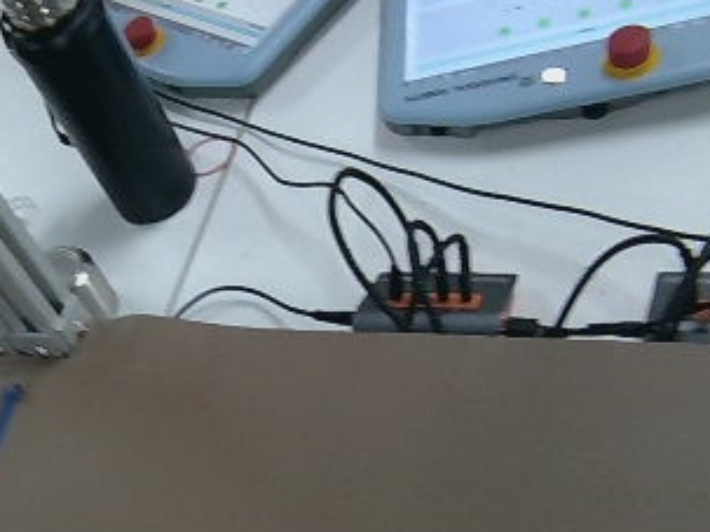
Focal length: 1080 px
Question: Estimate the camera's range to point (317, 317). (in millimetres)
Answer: Roughly 633 millimetres.

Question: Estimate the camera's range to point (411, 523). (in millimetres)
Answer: Roughly 476 millimetres.

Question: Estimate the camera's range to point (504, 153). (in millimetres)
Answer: Roughly 701 millimetres.

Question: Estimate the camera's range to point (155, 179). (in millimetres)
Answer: Roughly 692 millimetres.

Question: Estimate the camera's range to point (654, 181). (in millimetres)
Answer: Roughly 668 millimetres.

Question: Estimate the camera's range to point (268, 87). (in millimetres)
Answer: Roughly 796 millimetres.

